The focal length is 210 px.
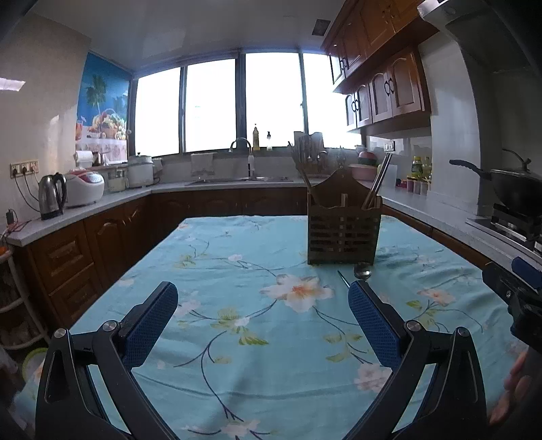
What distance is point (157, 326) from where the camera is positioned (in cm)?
7.8

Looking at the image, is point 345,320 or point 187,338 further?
point 345,320

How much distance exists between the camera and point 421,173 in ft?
3.39

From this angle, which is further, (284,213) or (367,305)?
(284,213)

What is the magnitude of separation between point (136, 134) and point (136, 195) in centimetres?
125.3

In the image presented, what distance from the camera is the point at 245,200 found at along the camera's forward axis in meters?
1.42

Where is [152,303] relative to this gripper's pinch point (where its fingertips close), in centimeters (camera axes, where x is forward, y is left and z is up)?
(-5.0, 4.9, -0.2)

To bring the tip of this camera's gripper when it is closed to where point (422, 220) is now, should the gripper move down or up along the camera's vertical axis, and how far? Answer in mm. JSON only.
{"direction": "up", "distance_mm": 42}

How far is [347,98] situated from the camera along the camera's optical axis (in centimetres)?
159.9

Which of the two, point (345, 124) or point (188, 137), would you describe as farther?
point (188, 137)

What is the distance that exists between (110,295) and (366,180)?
5.924 feet

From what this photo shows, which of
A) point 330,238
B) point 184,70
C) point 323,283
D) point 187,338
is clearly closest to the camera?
point 187,338

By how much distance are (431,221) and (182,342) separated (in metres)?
0.70

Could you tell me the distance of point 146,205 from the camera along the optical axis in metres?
1.37

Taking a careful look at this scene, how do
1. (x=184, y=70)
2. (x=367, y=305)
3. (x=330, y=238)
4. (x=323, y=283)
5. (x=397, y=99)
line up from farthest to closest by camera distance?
(x=184, y=70) → (x=397, y=99) → (x=330, y=238) → (x=323, y=283) → (x=367, y=305)

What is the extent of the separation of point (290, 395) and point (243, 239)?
409mm

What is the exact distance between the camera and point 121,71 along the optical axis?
1.47 meters

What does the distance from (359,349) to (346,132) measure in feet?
6.86

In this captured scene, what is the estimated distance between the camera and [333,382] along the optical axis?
0.483 feet

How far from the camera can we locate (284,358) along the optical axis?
0.19 metres

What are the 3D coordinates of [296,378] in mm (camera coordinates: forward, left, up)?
(158, -34, -150)

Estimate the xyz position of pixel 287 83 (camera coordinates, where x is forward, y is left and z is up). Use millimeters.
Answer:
(1818, -277, 1447)

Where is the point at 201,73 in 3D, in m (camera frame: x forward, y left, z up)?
(1.797, 0.654, 1.635)

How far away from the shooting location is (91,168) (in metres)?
1.25

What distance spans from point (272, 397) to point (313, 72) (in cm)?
246.2

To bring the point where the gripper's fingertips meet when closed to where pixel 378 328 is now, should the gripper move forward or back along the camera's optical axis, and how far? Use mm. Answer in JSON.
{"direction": "back", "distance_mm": 59}

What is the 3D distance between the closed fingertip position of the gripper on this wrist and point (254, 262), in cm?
28.0
